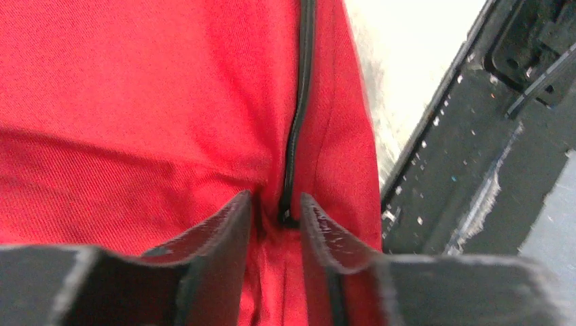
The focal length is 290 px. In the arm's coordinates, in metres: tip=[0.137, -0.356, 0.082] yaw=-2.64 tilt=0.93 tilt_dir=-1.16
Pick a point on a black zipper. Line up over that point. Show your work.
Black zipper: at (286, 221)
Going straight down, the gripper lands at: (272, 196)
Error right in the image: about 0.009 m
Error up in the image: about -0.014 m
Image right, in the arm's axes = (cos(yaw), sin(yaw)) = (cos(-2.64), sin(-2.64)) = (-0.877, -0.481)
Image up, in the arm's axes = (-sin(yaw), cos(yaw)) = (0.481, -0.877)
Move = error right * image right + error up * image up = 0.009 * (-0.877, -0.481) + (-0.014) * (0.481, -0.877) = (-0.015, 0.008) m
New position = tip + move = (0.137, -0.356) + (-0.015, 0.008) = (0.122, -0.348) m
Distance to move = sqrt((-0.015)^2 + 0.008^2) = 0.017 m
Lined up to begin with (within 0.02 m)? 0.017 < 0.02, so yes
